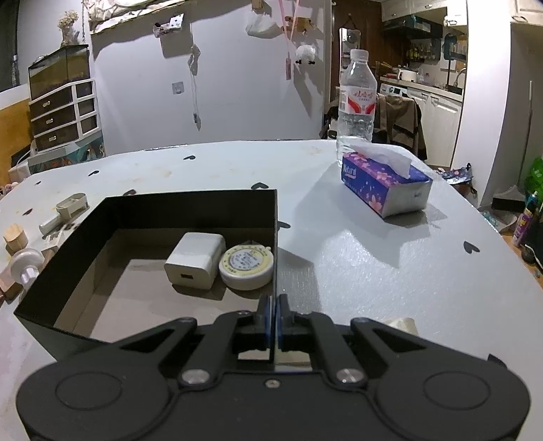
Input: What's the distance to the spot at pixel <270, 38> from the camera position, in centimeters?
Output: 93 cm or so.
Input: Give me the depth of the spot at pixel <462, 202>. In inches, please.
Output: Estimated at 14 in.
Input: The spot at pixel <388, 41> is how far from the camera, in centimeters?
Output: Close to 242 cm.
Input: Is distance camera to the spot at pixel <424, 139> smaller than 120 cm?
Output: No
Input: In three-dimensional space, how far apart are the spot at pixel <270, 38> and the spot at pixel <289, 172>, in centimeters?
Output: My estimate is 84 cm.
